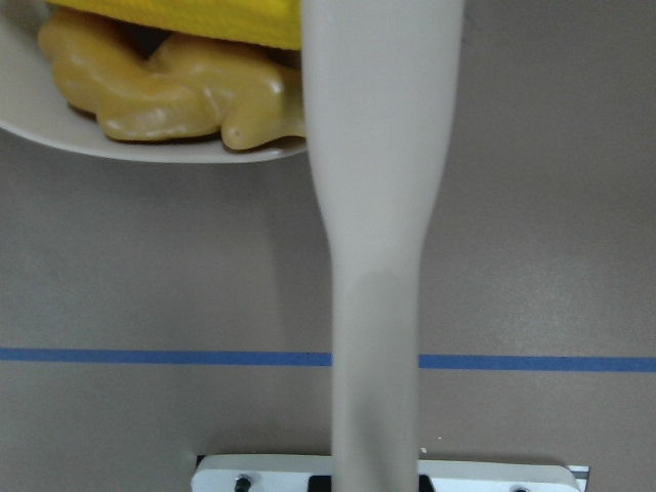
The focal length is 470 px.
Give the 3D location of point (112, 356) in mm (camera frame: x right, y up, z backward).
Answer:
(-142, -73, -310)

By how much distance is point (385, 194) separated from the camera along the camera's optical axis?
10.9 centimetres

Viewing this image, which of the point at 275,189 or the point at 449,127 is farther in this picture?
the point at 275,189

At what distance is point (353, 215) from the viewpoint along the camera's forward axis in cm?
11.1

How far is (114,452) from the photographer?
346 millimetres

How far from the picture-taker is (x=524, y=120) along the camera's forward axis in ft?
0.729

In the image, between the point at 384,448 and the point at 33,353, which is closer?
the point at 384,448

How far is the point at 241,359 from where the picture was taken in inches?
11.77

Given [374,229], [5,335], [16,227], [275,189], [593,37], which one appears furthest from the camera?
[5,335]

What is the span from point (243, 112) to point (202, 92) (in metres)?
0.018

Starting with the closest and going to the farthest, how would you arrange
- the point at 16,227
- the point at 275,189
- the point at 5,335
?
the point at 275,189 → the point at 16,227 → the point at 5,335

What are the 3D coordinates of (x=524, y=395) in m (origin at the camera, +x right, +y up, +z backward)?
(0.118, -0.091, -0.286)

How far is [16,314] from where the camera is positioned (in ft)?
1.000

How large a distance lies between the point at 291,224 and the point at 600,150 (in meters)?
0.156

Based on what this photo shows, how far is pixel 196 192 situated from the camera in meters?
0.256

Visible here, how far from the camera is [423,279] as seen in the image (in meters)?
0.262

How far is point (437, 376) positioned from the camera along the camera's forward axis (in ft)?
0.944

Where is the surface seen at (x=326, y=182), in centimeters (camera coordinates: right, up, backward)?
(-0.1, 1.5, -11.4)

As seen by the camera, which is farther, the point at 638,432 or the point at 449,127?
the point at 638,432

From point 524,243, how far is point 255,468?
227 millimetres

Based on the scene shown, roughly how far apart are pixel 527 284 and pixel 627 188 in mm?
67

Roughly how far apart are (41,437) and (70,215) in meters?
0.188

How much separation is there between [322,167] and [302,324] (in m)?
0.183
